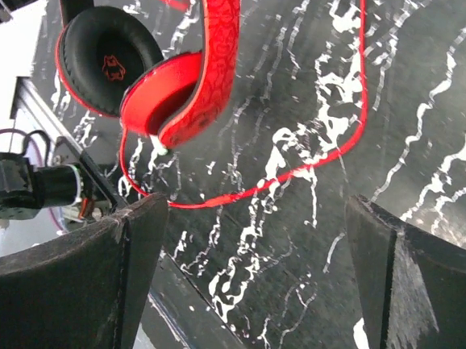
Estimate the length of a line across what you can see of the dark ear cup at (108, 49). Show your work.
Physical size ≈ 7.9 cm
Endpoints: (74, 94), (134, 17)
Apparent size = √((134 - 74)² + (94 - 17)²) = 98 px
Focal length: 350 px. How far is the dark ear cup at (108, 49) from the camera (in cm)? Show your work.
Depth = focal length × physical size / apparent size = 350 × 7.9 / 98 = 28.2 cm
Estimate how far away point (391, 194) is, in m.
0.262
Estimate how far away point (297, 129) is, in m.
0.310
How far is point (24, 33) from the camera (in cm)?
64.3
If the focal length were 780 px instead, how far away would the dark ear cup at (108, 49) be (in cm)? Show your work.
Depth = focal length × physical size / apparent size = 780 × 7.9 / 98 = 62.9 cm
